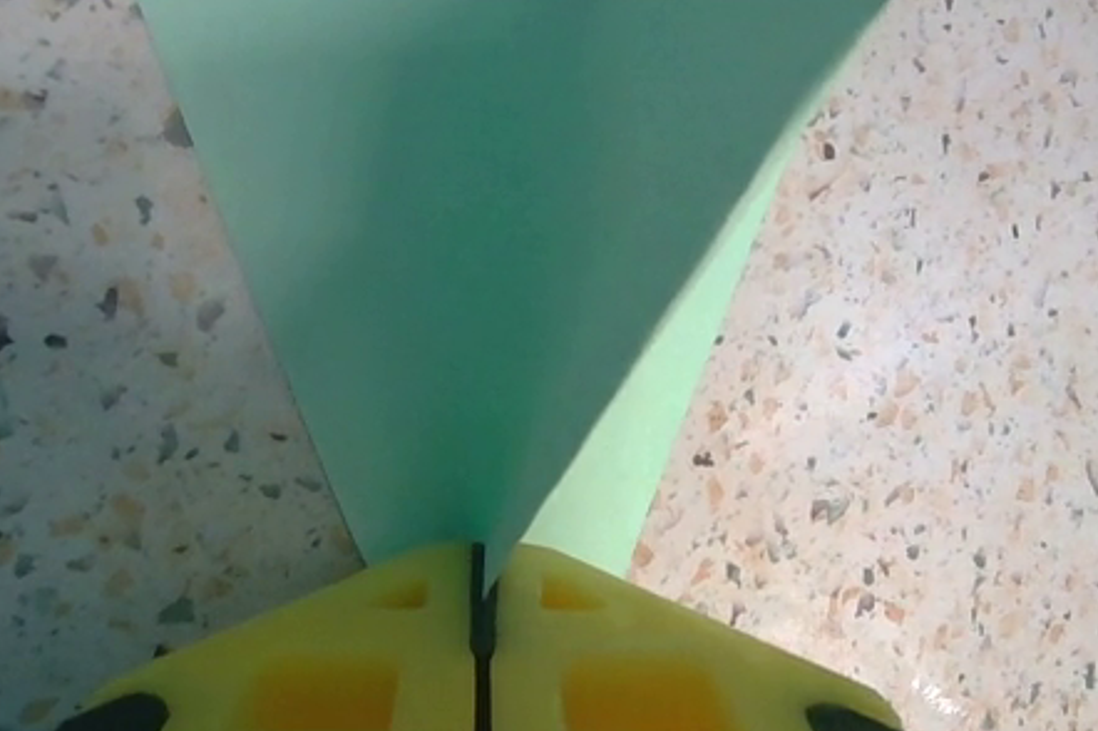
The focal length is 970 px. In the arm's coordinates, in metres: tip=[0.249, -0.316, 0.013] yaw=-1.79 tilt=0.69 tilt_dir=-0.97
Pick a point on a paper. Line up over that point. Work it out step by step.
Paper: pixel (498, 60)
Going straight down, the gripper lands at: (465, 583)
Error right in the image: about 0.003 m
Error up in the image: about 0.052 m
Image right, in the arm's axes = (cos(yaw), sin(yaw)) = (cos(-1.79), sin(-1.79)) = (-0.217, -0.976)
Image up, in the arm's axes = (-sin(yaw), cos(yaw)) = (0.976, -0.217)
Move = error right * image right + error up * image up = 0.003 * (-0.217, -0.976) + 0.052 * (0.976, -0.217) = (0.050, -0.014) m
Target = tip + move = (0.249, -0.316) + (0.050, -0.014) = (0.299, -0.330) m
Length of the move = sqrt(0.050^2 + (-0.014)^2) = 0.052 m
Lined up to begin with (within 0.02 m)? 0.052 >= 0.02, so no
